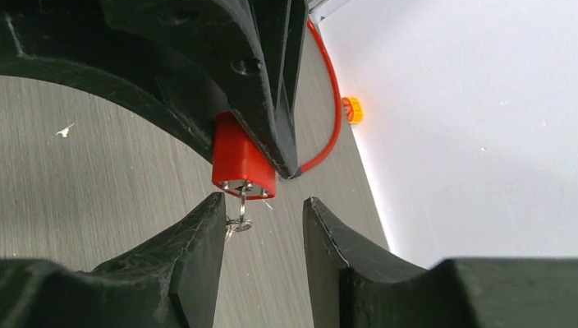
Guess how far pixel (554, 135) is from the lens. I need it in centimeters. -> 62.1 centimeters
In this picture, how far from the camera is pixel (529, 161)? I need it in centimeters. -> 64.4 centimeters
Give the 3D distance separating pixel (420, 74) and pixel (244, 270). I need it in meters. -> 0.553 meters
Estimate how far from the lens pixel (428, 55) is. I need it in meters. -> 0.750 meters
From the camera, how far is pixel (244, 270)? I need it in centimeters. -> 47.6 centimeters
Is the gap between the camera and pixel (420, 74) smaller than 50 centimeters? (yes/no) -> no
